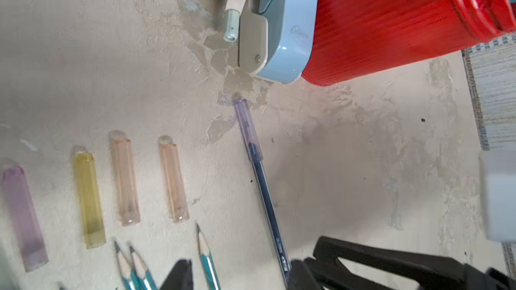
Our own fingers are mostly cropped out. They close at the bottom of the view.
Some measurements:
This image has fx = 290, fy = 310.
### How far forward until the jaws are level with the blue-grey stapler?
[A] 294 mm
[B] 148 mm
B

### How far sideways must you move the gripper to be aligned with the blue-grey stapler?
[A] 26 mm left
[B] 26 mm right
B

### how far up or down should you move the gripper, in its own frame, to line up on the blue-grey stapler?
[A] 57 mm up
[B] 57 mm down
A

